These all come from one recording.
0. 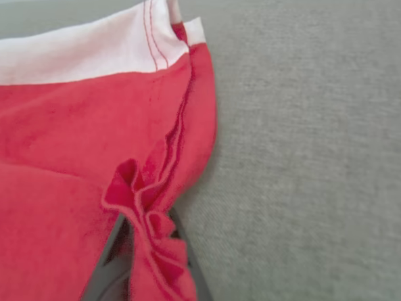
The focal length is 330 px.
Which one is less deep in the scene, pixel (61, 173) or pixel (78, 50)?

Pixel (61, 173)

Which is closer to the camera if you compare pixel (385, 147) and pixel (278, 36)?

Pixel (385, 147)

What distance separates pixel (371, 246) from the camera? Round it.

About 0.10 m

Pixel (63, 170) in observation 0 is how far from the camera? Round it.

About 0.12 m

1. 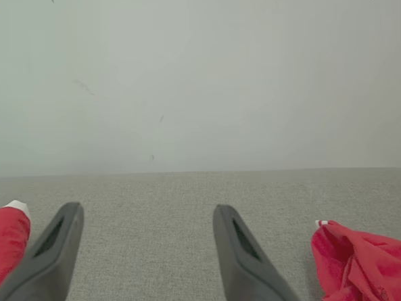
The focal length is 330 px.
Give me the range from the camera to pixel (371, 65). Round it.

About 0.68 m

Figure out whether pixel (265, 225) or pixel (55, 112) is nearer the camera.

Pixel (265, 225)

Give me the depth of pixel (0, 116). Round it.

About 0.71 m

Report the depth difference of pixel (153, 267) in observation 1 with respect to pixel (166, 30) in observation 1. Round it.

About -0.35 m

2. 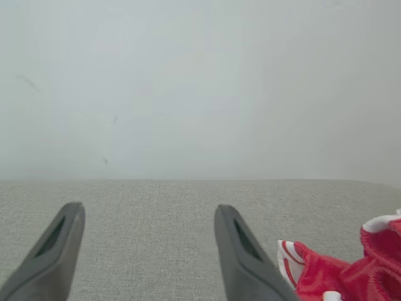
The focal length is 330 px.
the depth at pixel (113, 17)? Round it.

About 0.58 m

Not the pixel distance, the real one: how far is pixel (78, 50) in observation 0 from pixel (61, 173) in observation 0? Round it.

About 0.07 m

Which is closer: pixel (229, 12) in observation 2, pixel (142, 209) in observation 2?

Pixel (142, 209) in observation 2

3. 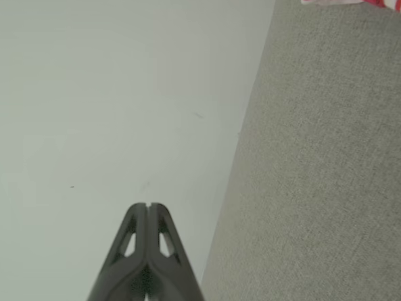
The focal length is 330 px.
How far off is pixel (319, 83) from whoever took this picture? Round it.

About 0.25 m

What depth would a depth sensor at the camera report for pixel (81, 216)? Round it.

About 0.71 m

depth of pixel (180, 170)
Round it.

About 0.70 m

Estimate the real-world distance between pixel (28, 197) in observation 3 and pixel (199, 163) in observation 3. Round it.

About 0.38 m

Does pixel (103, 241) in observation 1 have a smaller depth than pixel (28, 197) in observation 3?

Yes

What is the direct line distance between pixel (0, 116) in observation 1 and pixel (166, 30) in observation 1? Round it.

About 0.43 m

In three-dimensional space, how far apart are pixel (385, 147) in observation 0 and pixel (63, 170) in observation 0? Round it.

About 0.11 m

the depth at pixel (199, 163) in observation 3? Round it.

About 0.71 m

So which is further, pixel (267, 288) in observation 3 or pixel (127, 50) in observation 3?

Pixel (127, 50) in observation 3

